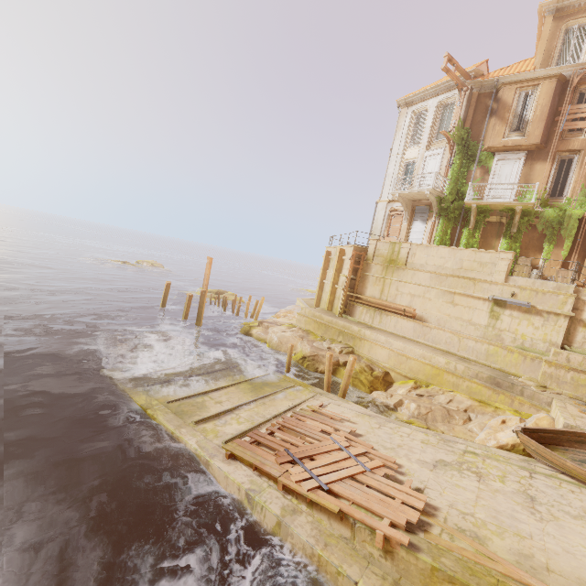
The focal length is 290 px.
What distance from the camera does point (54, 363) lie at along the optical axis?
14.1m

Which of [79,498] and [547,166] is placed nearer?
[79,498]

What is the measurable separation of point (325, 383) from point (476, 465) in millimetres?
6919

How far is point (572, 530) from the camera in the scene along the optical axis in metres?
6.41

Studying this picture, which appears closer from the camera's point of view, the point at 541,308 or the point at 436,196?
the point at 541,308

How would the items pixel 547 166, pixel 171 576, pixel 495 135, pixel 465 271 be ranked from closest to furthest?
pixel 171 576 → pixel 465 271 → pixel 547 166 → pixel 495 135

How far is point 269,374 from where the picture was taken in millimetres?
15367

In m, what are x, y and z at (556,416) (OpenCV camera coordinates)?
(9.17, 4.29, 10.21)

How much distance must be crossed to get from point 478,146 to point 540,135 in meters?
3.31

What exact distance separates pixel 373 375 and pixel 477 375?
4.73 m

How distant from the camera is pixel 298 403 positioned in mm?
12422

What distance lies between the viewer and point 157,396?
1130cm

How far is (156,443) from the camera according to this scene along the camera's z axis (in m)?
9.38

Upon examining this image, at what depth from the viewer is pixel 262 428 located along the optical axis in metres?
10.3

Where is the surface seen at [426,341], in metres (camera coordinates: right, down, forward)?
(7.54, 2.77, 16.58)

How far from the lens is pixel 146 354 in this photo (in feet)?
50.9

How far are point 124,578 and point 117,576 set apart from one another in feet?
0.46

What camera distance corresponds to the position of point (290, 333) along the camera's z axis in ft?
64.1

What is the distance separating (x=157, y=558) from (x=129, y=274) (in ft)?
151

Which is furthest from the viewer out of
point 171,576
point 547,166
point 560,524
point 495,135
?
point 495,135

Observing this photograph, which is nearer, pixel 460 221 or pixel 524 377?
pixel 524 377

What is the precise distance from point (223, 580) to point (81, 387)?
1006cm

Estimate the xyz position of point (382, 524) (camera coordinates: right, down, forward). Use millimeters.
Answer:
(1841, 4768, 6043)
